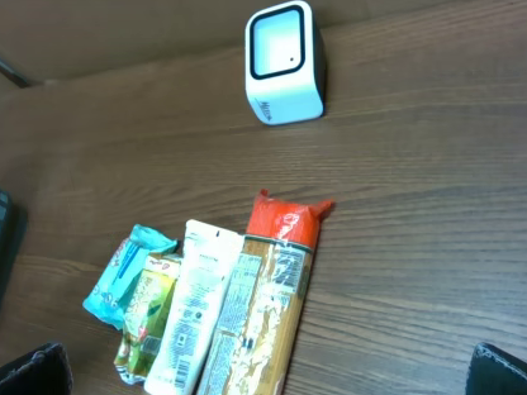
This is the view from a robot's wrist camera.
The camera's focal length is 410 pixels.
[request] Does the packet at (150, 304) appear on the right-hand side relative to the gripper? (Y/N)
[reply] N
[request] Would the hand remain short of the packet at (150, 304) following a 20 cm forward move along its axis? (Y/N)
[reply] Y
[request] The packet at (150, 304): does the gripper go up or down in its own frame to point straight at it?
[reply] down
